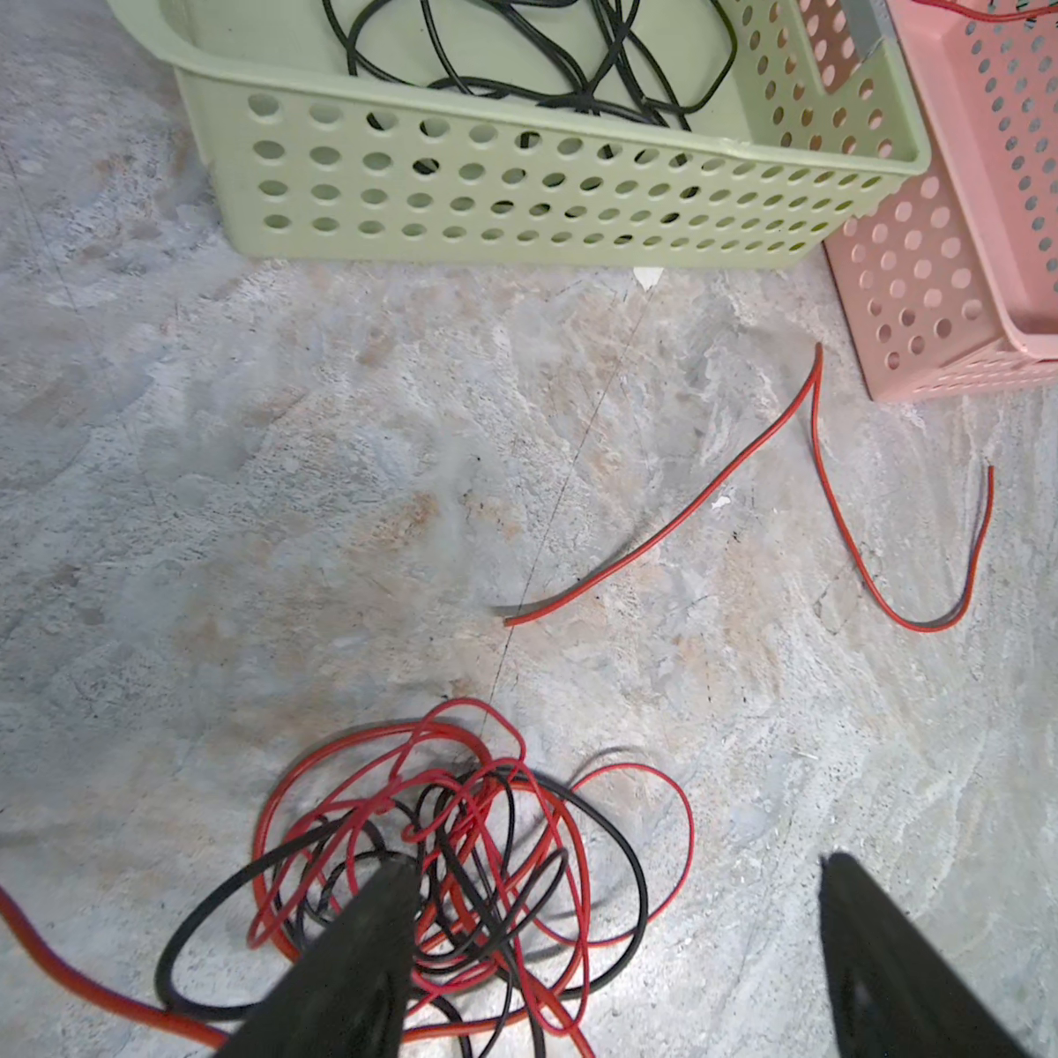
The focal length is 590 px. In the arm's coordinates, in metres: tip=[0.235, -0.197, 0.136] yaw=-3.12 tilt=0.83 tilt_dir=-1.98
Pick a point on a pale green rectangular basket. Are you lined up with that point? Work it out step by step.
Pale green rectangular basket: pixel (354, 167)
Spot straight below the gripper: (471, 794)
Gap right in the picture ≈ -0.055 m
Gap up in the picture ≈ 0.175 m
Picture right, in the arm's axes = (cos(yaw), sin(yaw)) = (cos(-3.12), sin(-3.12)) = (-1.000, -0.022)
Picture up, in the arm's axes = (-sin(yaw), cos(yaw)) = (0.022, -1.000)
Move = gap right × picture right + gap up × picture up = -0.055 × (-1.000, -0.022) + 0.175 × (0.022, -1.000) = (0.059, -0.174) m
Goal = tip + move = (0.235, -0.197) + (0.059, -0.174) = (0.294, -0.371) m
Distance to move = √(0.059² + (-0.174)²) = 0.184 m
Lined up (within 0.02 m)? 0.184 ≥ 0.02, so no
